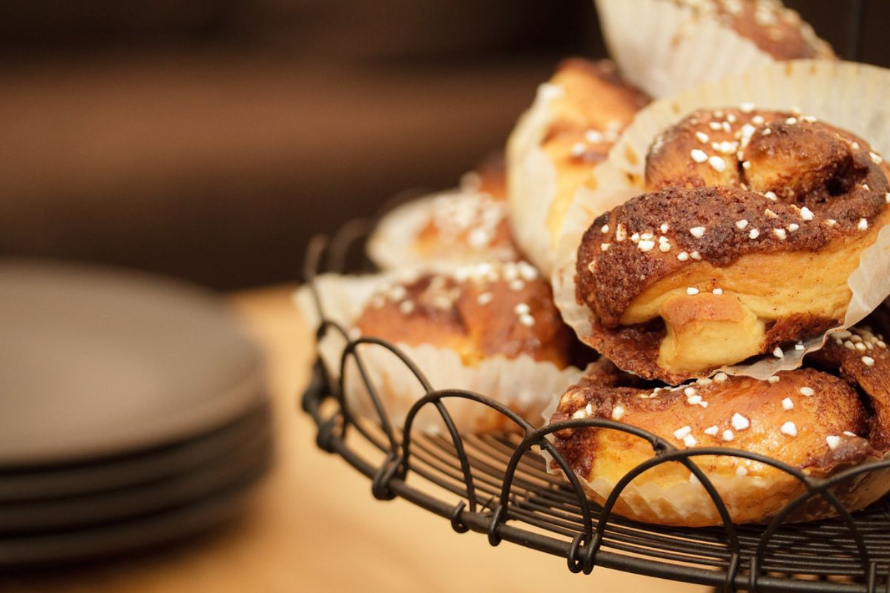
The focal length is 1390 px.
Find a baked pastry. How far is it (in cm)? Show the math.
Position in the image: (449, 342)
Opposite edges: (310, 322), (569, 355)
Span in the image = sqrt((569 - 310)^2 + (355 - 322)^2) = 261 px
Real span ≈ 8.7 cm
Depth = focal length * real span / span in the image = 1390 * 8.7 / 261 = 46.3 cm
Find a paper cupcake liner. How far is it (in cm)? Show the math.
Position in the image: (433, 364)
Opposite edges: (297, 305), (540, 409)
Span in the image = sqrt((540 - 297)^2 + (409 - 305)^2) = 264 px
Real span ≈ 8.6 cm
Depth = focal length * real span / span in the image = 1390 * 8.6 / 264 = 45.3 cm
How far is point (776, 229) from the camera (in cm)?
36.3
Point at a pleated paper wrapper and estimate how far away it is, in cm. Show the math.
Position in the image: (533, 179)
Opposite edges: (533, 262), (538, 86)
Span in the image = sqrt((538 - 533)^2 + (262 - 86)^2) = 176 px
Real span ≈ 5.9 cm
Depth = focal length * real span / span in the image = 1390 * 5.9 / 176 = 46.6 cm
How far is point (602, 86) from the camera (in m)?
0.486
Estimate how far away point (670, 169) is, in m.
0.393
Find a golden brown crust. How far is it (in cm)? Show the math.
Position in the image: (719, 419)
Opposite edges: (556, 446), (882, 444)
Span in the image = sqrt((882 - 556)^2 + (446 - 444)^2) = 326 px
Real span ≈ 8.7 cm
Depth = focal length * real span / span in the image = 1390 * 8.7 / 326 = 37.1 cm
